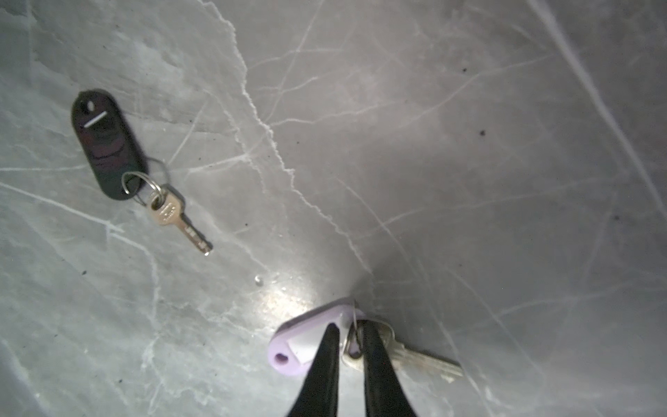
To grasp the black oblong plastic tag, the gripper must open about 2.3 cm.
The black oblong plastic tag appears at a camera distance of 10.5 cm.
